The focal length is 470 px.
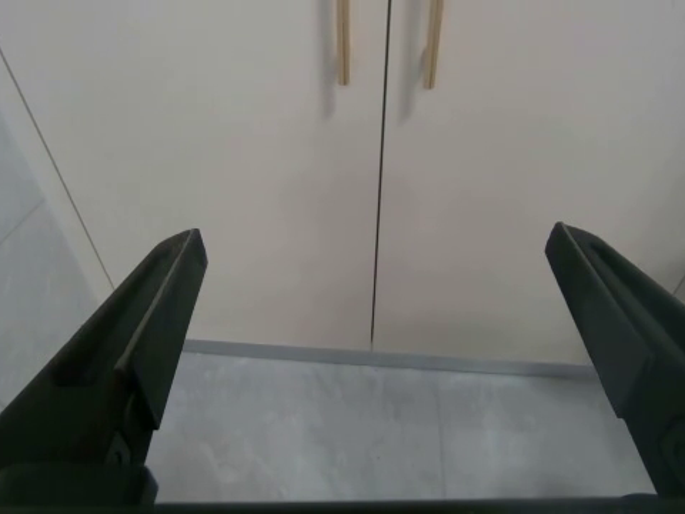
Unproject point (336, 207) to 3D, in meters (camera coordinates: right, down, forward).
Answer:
(-0.009, -0.058, 0.550)

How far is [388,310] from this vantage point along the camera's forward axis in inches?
26.01

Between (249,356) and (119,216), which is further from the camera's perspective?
(249,356)

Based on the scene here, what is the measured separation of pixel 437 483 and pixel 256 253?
0.432 m

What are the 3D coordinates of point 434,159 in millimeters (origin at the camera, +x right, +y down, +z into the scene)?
(98, -104, 496)

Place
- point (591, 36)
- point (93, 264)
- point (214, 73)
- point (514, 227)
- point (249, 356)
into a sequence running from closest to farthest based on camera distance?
point (591, 36) → point (214, 73) → point (514, 227) → point (93, 264) → point (249, 356)

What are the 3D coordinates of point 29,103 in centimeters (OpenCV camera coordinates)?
(-34.4, -16.8, 49.8)

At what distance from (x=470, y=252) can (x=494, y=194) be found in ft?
0.285

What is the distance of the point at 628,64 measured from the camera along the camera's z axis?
41.2cm

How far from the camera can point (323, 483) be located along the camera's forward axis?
0.678 meters

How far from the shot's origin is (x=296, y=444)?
0.722m

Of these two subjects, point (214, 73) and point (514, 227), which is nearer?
point (214, 73)

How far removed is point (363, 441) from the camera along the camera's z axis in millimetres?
725

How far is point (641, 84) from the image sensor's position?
422 mm

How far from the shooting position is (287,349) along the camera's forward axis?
822 millimetres

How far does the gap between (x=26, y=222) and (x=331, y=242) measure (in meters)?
0.377

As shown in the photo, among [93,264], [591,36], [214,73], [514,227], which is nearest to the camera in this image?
[591,36]

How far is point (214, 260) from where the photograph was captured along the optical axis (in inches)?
24.67

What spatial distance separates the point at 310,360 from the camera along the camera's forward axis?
0.836 metres

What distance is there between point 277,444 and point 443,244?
41.6cm

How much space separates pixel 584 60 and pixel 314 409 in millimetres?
621

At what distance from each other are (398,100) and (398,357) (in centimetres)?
48.5
